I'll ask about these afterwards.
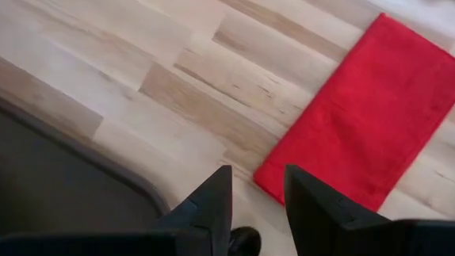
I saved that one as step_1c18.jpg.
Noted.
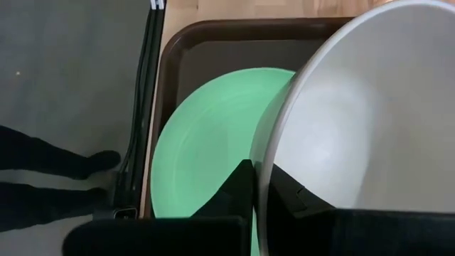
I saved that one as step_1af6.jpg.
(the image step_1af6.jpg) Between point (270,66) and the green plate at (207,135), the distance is 13 cm.
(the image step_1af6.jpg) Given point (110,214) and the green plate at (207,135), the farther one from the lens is the green plate at (207,135).
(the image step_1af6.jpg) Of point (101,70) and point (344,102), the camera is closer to point (344,102).
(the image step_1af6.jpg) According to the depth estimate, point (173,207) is 26 cm from the camera.
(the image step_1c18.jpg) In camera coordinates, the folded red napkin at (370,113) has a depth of 26 cm.
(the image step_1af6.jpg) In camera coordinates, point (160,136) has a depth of 27 cm.
